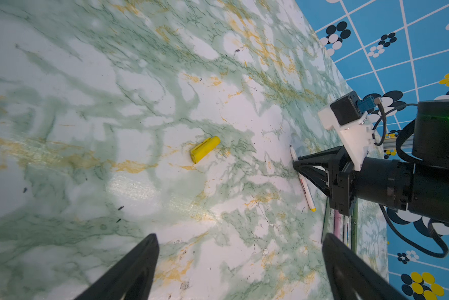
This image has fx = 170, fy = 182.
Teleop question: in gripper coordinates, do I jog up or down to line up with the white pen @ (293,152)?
You'd move down.
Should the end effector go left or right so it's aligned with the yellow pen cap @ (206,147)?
Going by the photo, left.
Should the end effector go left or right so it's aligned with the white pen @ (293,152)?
Going by the photo, right.
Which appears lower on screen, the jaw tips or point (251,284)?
Point (251,284) is lower in the photo.
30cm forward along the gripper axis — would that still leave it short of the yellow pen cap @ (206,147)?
no
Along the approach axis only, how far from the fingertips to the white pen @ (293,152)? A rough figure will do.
Around 9in to go.
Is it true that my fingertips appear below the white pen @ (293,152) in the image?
Yes.
